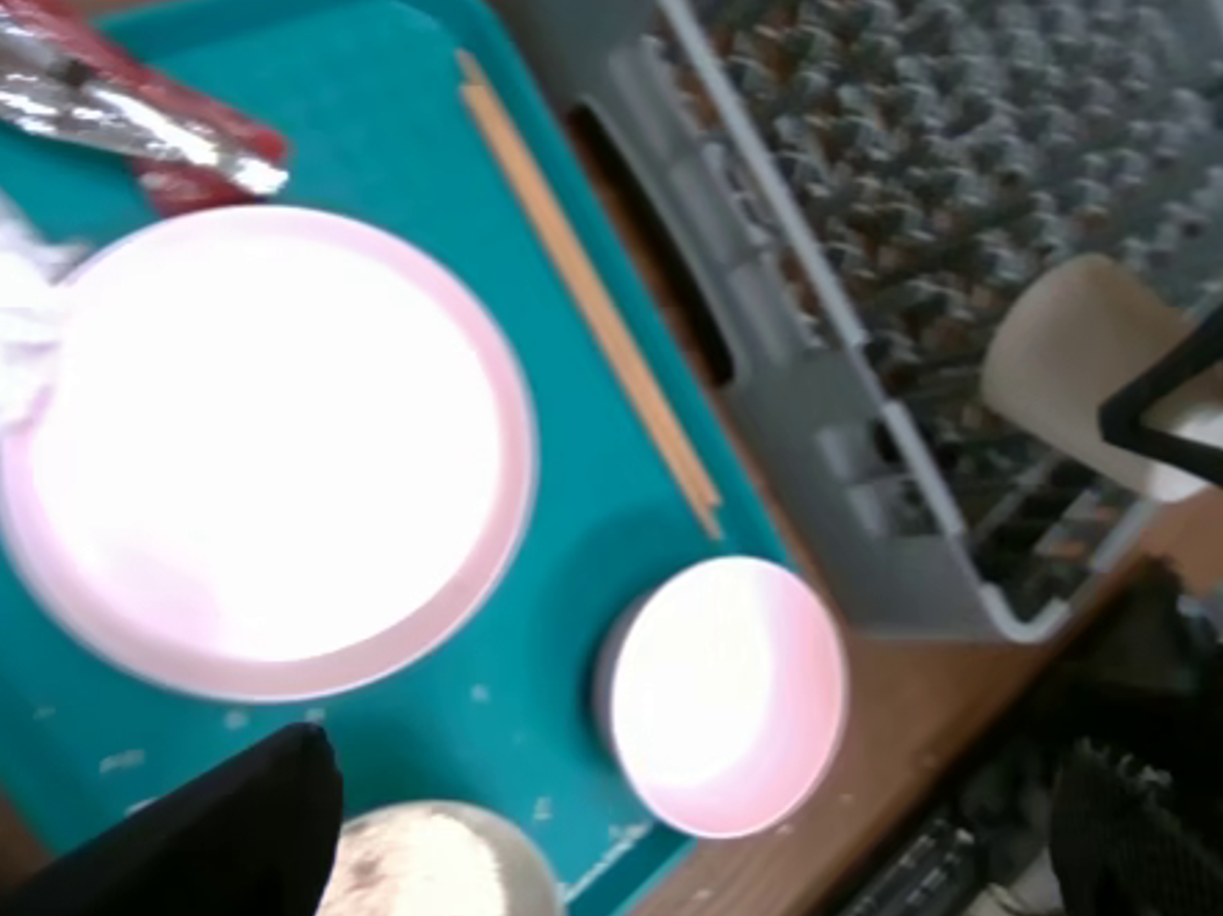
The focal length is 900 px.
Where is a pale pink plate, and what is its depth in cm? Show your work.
Location: (264, 477)
Opposite edges: (171, 686), (374, 231)
Apparent span = sqrt((374 - 171)^2 + (686 - 231)^2) = 498 px
Physical span ≈ 18.7 cm
Distance = focal length * physical span / apparent span = 900 * 18.7 / 498 = 33.8 cm
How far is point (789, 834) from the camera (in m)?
0.46
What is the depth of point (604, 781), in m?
0.41
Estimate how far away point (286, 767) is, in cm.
8.3
